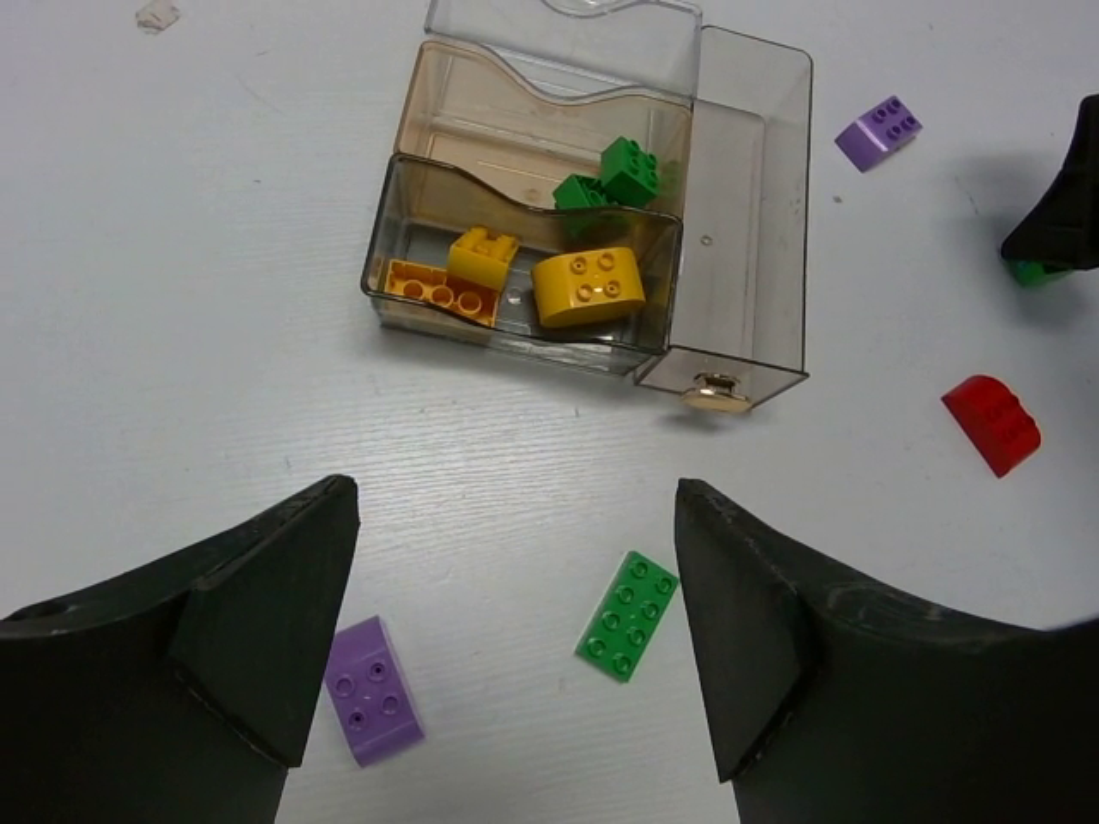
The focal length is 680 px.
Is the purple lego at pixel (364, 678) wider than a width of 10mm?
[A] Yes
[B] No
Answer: A
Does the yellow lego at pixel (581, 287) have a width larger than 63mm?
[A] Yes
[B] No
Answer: B
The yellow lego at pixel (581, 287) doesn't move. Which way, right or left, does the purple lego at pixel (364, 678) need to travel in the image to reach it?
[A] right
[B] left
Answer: A
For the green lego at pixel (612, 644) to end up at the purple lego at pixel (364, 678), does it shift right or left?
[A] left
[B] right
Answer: A
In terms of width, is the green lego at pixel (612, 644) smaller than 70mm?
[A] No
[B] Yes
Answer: B
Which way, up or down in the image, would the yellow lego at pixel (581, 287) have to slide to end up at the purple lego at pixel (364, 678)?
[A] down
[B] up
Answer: A
